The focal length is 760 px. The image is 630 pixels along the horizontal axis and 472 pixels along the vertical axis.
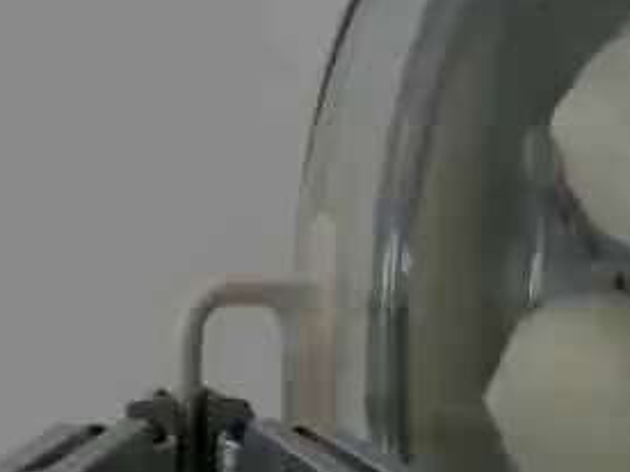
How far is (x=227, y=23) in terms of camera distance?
0.495 metres

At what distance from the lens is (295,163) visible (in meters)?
0.498

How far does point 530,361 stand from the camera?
27.4 centimetres

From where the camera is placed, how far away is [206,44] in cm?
49.0

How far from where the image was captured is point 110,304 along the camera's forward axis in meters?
0.459

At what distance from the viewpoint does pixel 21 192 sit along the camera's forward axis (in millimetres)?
451

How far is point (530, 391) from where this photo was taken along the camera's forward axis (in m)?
0.271

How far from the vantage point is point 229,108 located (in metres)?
0.490

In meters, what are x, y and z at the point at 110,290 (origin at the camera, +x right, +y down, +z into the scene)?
(-0.128, 0.034, 0.459)

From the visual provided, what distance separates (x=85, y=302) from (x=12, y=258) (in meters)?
0.054

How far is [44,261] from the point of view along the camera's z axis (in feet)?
1.478

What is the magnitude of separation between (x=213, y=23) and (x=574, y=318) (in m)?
0.313

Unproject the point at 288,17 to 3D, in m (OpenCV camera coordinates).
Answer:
(-0.019, -0.146, 0.507)

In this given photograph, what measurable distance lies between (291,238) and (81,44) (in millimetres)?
186

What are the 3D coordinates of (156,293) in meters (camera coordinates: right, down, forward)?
(-0.100, 0.036, 0.467)

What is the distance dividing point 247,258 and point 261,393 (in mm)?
85
